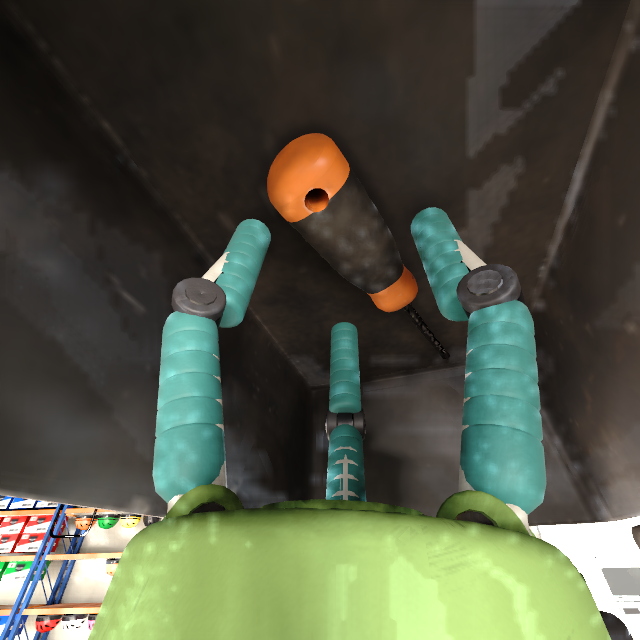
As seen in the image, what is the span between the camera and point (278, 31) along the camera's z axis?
0.10 meters

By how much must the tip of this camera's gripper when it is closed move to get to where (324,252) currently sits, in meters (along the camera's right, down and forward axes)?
(-0.007, -0.013, 0.003)

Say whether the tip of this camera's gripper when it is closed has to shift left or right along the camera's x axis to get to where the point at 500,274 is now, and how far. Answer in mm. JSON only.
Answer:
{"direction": "right", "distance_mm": 35}

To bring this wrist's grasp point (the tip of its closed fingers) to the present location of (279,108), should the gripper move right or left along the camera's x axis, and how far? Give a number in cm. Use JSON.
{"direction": "left", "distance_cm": 2.4}

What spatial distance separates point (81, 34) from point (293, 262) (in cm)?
11.4

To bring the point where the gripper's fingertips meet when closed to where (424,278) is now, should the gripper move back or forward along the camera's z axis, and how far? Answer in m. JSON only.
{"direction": "forward", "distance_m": 0.057}

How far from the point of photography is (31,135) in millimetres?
95

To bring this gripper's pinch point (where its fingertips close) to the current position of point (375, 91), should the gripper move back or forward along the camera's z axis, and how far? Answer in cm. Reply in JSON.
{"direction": "back", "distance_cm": 1.8}

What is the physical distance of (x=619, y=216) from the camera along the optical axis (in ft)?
0.41

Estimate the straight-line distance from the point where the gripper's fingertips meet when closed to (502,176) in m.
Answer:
0.09

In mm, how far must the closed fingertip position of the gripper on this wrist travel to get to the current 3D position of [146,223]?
90

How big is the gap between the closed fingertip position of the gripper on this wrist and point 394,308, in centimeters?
5.3

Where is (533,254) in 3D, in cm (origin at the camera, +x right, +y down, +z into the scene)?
(12.1, -3.7, 17.3)

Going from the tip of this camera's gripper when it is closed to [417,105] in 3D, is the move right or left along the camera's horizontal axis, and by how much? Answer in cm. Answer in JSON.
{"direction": "right", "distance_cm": 2.8}

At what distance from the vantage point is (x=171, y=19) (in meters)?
0.10

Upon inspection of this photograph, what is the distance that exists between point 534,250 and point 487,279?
0.13 metres

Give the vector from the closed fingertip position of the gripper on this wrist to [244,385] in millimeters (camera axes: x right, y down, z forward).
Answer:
(-56, 56, 61)

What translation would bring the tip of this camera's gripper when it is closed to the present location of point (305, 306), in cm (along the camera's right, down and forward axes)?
(-1.9, 0.7, 7.5)

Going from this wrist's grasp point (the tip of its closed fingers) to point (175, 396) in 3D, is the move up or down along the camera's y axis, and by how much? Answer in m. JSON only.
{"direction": "down", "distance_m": 0.032}

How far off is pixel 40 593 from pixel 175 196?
5.78m
